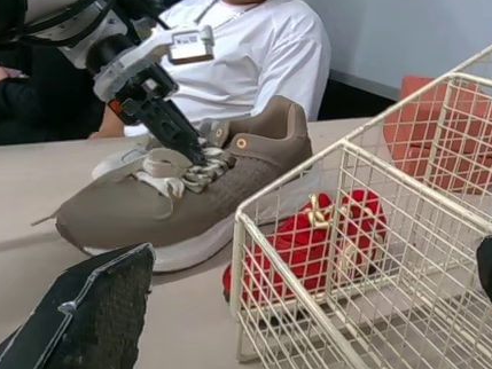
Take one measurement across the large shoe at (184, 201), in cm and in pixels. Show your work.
True span ~ 22.3 cm
Opposite edges: (85, 251), (309, 139)
Span in the image = sqrt((309 - 85)**2 + (251 - 139)**2) = 250 px
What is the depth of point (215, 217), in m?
0.378
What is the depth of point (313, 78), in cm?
85.9
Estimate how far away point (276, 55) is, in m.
0.868
